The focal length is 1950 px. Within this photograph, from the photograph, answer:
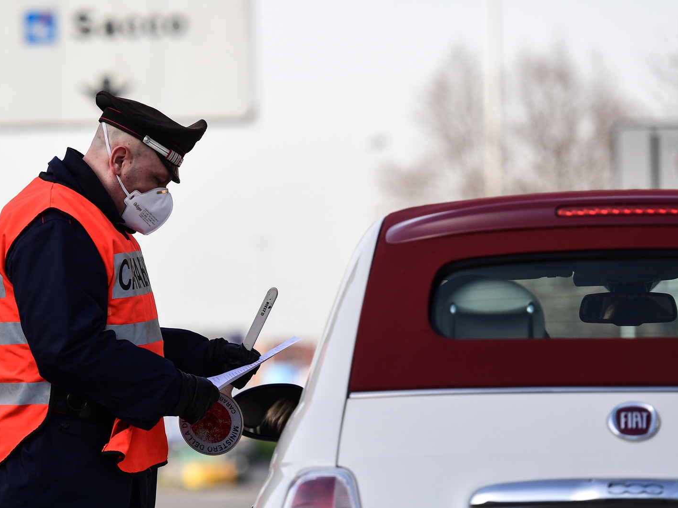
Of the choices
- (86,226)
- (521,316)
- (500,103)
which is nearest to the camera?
(521,316)

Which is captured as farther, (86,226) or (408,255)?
(86,226)

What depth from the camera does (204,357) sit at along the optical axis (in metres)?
7.06

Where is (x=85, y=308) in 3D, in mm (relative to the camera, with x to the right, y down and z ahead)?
(-702, 151, 5391)

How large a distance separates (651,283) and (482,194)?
4522cm

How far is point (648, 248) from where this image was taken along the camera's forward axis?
440cm

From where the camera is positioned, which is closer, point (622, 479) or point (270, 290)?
point (622, 479)

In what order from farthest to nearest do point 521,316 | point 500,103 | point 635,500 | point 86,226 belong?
point 500,103 > point 86,226 > point 521,316 > point 635,500

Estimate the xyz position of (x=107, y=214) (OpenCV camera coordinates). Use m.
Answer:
(-0.74, -0.12, 6.20)

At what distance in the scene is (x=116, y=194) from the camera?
6.29 m

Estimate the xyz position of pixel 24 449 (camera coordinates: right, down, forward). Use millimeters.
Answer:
(-890, 553, 5524)

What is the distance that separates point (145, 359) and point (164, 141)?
965 mm

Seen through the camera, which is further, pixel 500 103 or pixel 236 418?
pixel 500 103

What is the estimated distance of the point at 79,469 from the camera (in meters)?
5.61

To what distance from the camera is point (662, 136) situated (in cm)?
1563

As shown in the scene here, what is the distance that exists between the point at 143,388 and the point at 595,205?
1.54 m

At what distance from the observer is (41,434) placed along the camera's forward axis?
218 inches

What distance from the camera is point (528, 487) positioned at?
3777 mm

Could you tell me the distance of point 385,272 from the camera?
4504mm

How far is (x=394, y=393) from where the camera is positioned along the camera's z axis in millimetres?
4113

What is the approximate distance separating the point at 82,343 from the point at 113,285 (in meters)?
0.51

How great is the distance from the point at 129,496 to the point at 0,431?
54 cm

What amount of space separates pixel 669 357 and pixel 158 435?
2.51 m
